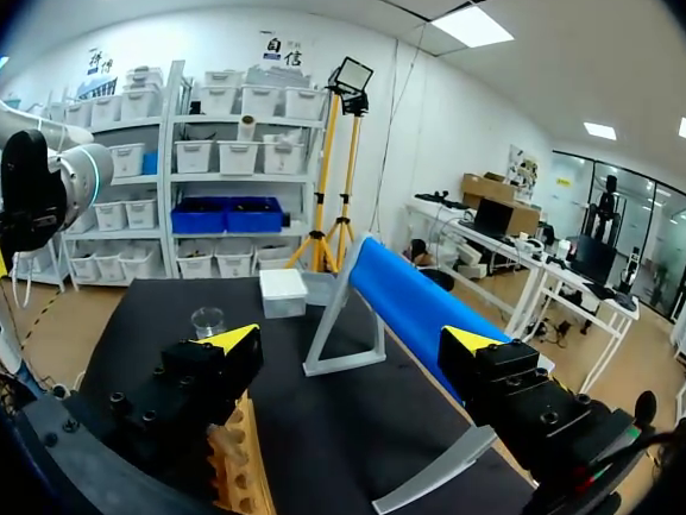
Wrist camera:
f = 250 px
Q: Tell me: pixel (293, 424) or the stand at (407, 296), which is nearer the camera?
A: Should be the stand at (407, 296).
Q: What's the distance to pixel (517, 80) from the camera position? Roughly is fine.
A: I'd estimate 2.0 meters.
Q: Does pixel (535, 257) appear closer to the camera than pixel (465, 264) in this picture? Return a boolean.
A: true
